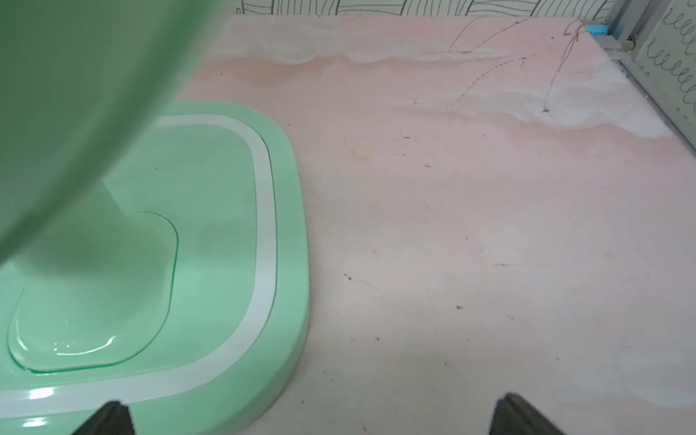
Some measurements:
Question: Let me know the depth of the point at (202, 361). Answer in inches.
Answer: About 5.9 inches.

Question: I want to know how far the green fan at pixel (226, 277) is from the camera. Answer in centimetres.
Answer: It's about 17.2 centimetres away.

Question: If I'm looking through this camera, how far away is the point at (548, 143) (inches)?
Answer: Estimated at 11.0 inches.

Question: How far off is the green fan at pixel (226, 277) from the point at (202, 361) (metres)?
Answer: 0.035 metres or so.

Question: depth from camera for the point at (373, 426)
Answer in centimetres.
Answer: I'd estimate 16.5 centimetres.

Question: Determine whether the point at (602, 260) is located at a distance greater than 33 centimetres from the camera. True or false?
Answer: false

